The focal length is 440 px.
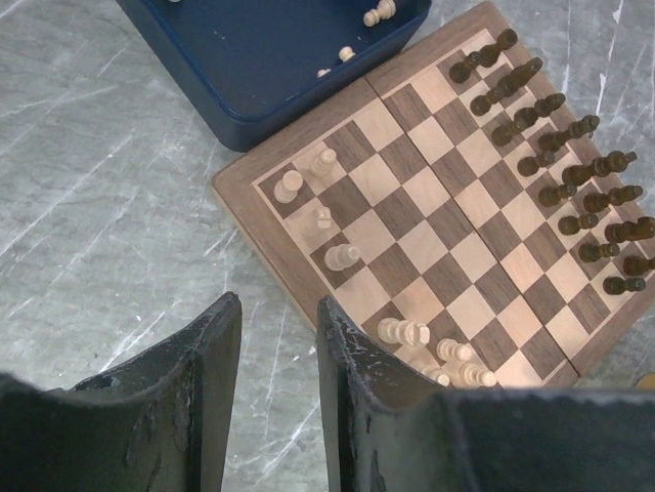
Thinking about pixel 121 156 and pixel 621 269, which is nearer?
pixel 121 156

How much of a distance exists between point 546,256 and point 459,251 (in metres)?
0.08

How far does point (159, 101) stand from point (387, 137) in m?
0.17

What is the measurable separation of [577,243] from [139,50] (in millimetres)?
378

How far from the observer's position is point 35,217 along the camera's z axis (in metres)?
0.29

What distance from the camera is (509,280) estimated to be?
0.35 metres

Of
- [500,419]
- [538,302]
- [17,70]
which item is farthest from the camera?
[538,302]

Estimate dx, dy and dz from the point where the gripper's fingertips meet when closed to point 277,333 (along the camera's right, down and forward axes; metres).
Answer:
(-0.020, 0.046, 0.175)

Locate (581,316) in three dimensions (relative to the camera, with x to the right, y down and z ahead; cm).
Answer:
(20.2, 5.6, 36.4)

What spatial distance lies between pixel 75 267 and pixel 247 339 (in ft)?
0.43

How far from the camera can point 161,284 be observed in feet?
1.00

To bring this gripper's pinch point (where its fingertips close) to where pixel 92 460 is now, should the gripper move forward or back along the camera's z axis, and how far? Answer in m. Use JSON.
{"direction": "back", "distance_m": 0.101}

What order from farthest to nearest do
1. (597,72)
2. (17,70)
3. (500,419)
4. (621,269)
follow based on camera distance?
(597,72) → (621,269) → (17,70) → (500,419)

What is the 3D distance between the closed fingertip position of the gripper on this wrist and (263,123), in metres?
0.17

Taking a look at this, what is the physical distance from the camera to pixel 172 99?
32.6cm

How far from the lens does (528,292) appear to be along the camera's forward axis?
354 mm

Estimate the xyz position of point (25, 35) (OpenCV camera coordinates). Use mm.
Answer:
(-220, -153, 304)

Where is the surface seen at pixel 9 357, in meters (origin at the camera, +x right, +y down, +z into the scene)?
(-0.209, 0.073, 0.274)

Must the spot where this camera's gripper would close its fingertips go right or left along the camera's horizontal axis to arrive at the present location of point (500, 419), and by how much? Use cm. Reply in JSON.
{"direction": "right", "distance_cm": 3.0}

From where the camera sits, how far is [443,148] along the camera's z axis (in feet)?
1.15

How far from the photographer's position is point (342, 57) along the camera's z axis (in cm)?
36.0

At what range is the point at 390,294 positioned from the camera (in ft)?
1.06

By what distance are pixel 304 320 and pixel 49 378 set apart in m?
0.18

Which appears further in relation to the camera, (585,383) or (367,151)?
(585,383)

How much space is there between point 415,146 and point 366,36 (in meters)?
0.11

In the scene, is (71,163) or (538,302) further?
(538,302)

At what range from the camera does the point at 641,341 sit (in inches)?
16.05
